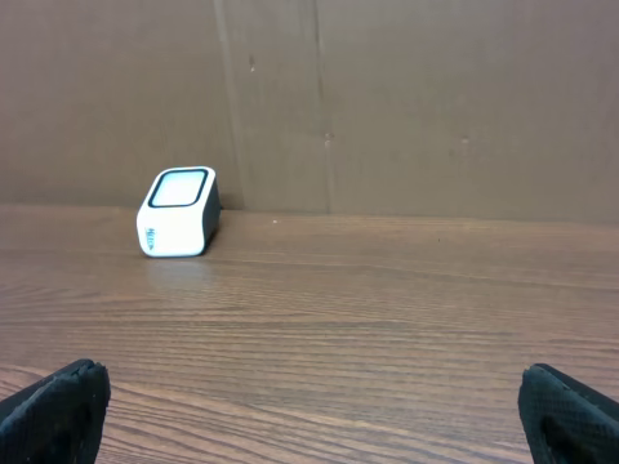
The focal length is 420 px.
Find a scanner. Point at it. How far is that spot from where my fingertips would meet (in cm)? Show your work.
Where the fingertips would meet: pixel (320, 384), depth ≈ 9.5 cm
Scanner: pixel (181, 212), depth ≈ 54.1 cm
Ahead = object depth - fingertip depth = 54.1 - 9.5 = 44.6 cm
Right of the fingertips ≈ -18.1 cm
Down from the fingertips ≈ -5.9 cm
Straight-line distance = sqrt(ahead^2 + right^2 + down^2) = sqrt(44.6^2 + (-18.1)^2 + (-5.9)^2) = 48.5 cm
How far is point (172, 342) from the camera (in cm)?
40.2
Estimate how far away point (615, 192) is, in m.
0.540
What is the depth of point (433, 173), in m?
0.593
